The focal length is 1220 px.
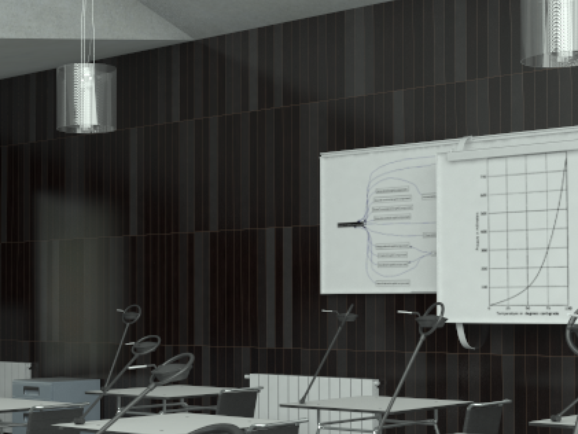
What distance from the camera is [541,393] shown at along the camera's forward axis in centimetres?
764

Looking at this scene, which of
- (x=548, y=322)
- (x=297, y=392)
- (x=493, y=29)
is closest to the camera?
(x=548, y=322)

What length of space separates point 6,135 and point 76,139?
0.93 m

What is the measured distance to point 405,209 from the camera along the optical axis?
27.0 ft

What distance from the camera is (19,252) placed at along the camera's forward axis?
10.6 meters

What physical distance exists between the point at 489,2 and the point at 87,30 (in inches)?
108

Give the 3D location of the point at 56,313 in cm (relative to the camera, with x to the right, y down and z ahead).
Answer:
(-198, 82, 1025)

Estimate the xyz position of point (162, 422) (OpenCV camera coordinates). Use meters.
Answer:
(-0.57, 0.93, 5.47)

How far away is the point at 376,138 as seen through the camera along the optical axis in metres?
8.46

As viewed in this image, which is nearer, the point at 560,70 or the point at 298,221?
the point at 560,70

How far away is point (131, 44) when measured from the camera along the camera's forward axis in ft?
30.5

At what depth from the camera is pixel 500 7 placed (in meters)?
8.01

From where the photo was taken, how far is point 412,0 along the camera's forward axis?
8401mm

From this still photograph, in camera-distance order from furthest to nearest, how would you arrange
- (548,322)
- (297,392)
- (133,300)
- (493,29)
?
(133,300), (297,392), (493,29), (548,322)

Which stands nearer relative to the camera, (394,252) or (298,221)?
(394,252)

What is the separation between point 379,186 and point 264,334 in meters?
1.42

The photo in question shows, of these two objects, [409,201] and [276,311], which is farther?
[276,311]

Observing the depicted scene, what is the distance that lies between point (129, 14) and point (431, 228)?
2.74 metres

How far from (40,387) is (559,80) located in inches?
179

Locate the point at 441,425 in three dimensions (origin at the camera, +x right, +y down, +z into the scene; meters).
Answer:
(0.98, 1.35, 8.02)

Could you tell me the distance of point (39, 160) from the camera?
1050cm

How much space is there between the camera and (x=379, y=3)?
8551 millimetres

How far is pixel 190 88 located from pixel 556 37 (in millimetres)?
4592
